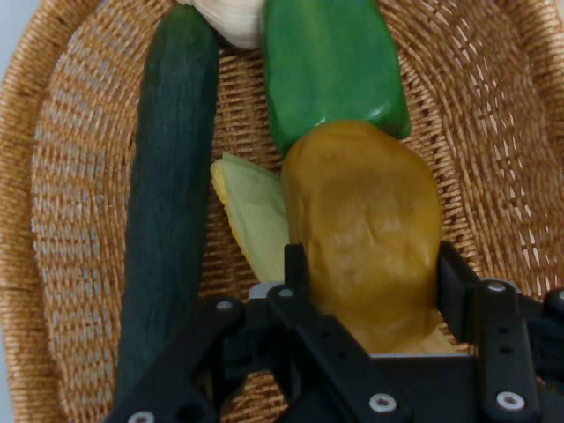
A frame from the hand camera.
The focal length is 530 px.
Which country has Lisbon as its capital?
Lisbon is the capital of Portugal.
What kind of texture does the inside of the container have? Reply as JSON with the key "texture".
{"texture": "woven"}
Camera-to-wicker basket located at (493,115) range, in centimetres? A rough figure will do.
24
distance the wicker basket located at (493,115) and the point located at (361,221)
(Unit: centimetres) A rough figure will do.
11
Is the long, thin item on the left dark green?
Yes, the long, thin item on the left is dark green.
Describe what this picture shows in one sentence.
A black gripper is around a yellow-brown, lumpy item in a wicker basket that also holds a cucumber, a green pepper and a whitish bulb.
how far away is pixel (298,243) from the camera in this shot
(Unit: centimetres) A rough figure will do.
18
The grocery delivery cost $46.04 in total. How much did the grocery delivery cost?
The grocery delivery cost $46.04.
